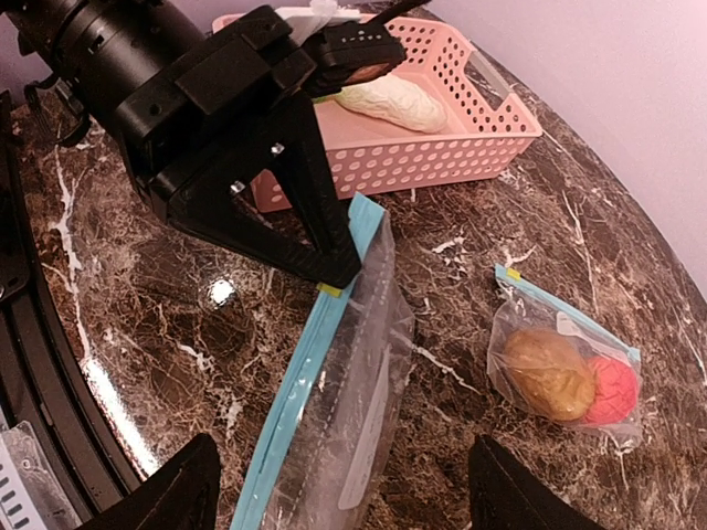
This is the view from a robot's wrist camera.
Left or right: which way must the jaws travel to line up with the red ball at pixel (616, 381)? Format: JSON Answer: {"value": "right"}
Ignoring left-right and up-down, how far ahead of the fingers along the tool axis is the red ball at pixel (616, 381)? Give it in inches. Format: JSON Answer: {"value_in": 4.6}
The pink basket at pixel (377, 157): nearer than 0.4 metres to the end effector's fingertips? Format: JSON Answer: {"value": true}
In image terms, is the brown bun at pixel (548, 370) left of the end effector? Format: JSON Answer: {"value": false}
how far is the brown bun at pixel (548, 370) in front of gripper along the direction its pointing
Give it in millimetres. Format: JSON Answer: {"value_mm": 121}
